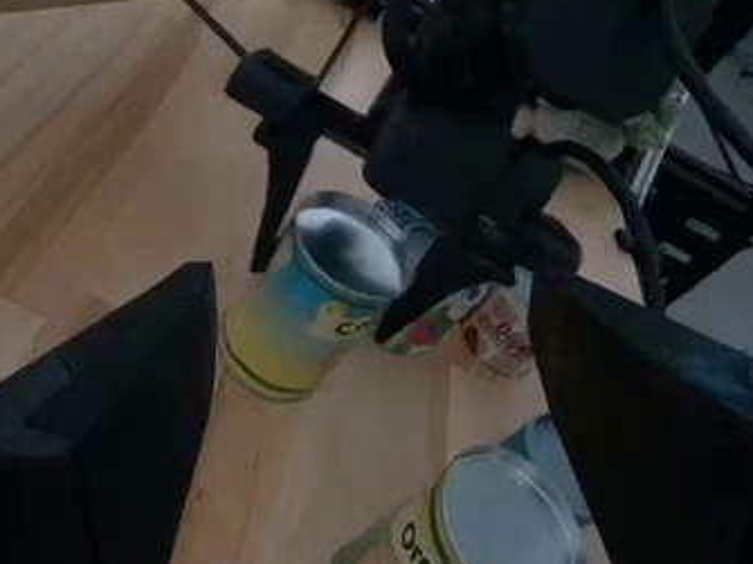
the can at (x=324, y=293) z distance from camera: 346 mm
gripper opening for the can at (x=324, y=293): 59 mm
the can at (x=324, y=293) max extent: 117 mm
